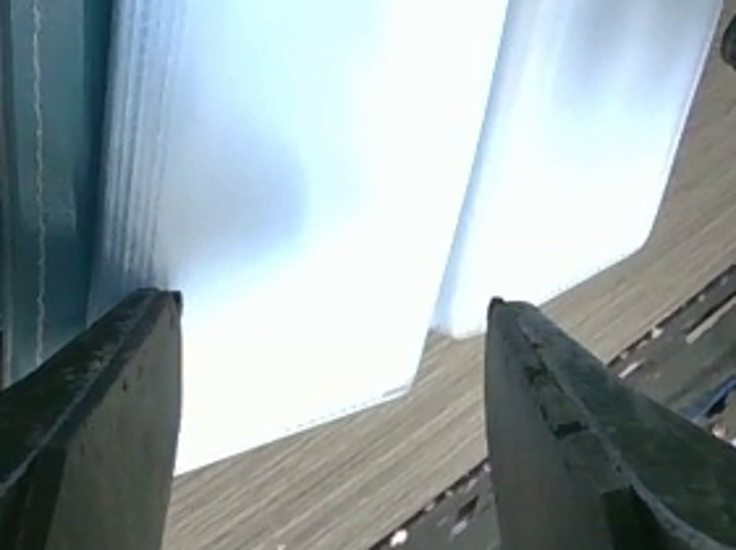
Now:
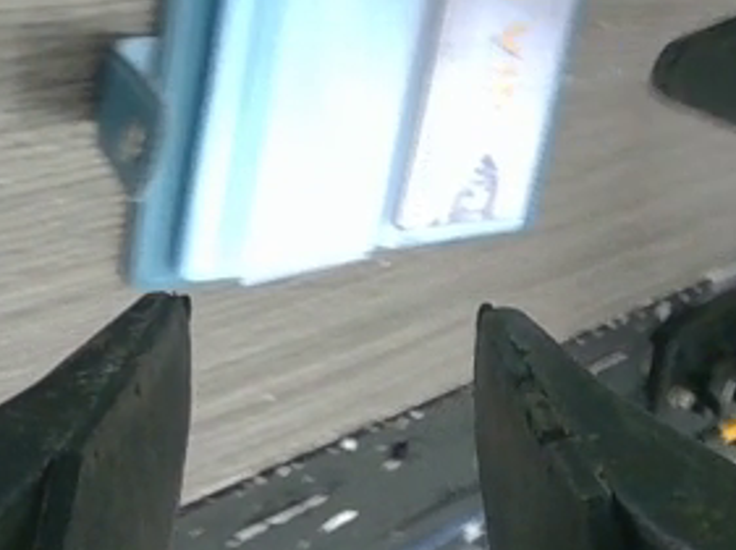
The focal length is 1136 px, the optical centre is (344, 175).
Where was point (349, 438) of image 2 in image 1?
[398, 531]
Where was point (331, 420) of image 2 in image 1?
[369, 528]
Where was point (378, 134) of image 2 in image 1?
[432, 210]
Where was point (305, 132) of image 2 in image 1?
[303, 256]
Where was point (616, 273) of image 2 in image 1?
out of view
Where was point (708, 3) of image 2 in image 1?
out of view
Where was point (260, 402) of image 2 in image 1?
out of view
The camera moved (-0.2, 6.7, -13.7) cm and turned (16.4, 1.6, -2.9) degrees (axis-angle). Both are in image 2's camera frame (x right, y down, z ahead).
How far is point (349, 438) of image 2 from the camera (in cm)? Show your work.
Match in image 1: (398, 531)
Lens distortion: small
Without the rotation = (398, 531) rotated by (-16.4, -1.6, 2.9) degrees = (342, 937)
Disparity in y = 937 - 438 = 499 px
Pixels from centre = 937 - 175 = 762 px
Depth = (focal length × move down - pixels from centre × move ahead) / disparity = (1136 × 6.7 - 762 × (-13.7)) / 499 = (7611.2 - (-10439.4)) / 499 = 18050.6 / 499 = 36.2 cm
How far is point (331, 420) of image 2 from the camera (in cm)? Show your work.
Match in image 1: (369, 528)
Lens distortion: small
Without the rotation = (369, 528) rotated by (-16.4, -1.6, 2.9) degrees = (309, 932)
Disparity in y = 932 - 420 = 512 px
Pixels from centre = 932 - 175 = 757 px
Depth = (focal length × move down - pixels from centre × move ahead) / disparity = (1136 × 6.7 - 757 × (-13.7)) / 512 = (7611.2 - (-10370.9)) / 512 = 17982.1 / 512 = 35.1 cm
